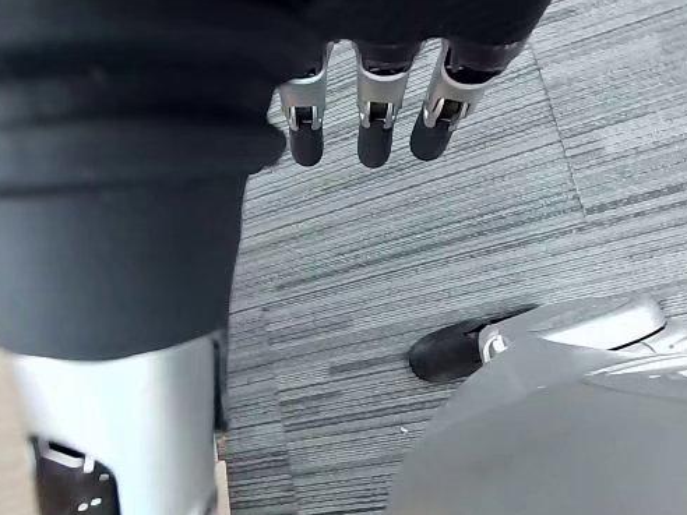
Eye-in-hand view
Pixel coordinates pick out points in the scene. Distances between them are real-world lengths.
[INFO] dist the point at (612,507) to the point at (338,497): 614 millimeters
[INFO] lens-to-point at (432,441) distance: 135 millimeters
[INFO] camera depth of the point at (612,507): 79 millimeters
